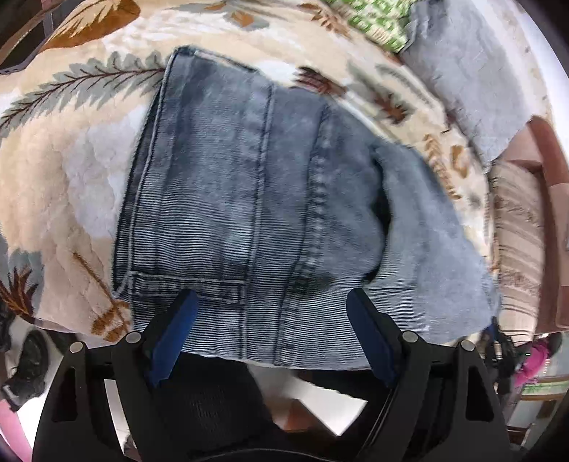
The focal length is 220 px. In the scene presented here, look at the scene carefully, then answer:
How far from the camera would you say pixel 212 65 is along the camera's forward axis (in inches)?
4.08

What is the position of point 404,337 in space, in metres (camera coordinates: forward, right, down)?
(0.070, 0.047, 0.041)

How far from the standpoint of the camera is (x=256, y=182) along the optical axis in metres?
0.113

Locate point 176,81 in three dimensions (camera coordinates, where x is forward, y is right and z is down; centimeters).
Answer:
(9.6, -6.1, -8.6)

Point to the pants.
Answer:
[246, 211]

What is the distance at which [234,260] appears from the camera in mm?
107

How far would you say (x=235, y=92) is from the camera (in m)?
0.108

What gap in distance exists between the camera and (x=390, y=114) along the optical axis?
26.6 cm

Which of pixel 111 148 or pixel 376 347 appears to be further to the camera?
pixel 111 148

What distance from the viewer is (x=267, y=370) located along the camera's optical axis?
552 millimetres

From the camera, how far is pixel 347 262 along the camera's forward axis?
0.129 metres

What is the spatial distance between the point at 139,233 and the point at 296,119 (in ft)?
0.353

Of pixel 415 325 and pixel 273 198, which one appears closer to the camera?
pixel 273 198

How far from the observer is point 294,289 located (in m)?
0.116

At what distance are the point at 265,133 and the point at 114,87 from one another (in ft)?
0.418

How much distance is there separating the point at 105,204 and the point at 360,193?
159mm

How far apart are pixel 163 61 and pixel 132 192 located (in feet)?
0.396

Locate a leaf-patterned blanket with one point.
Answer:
[64, 174]

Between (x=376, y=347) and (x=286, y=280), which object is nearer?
(x=376, y=347)
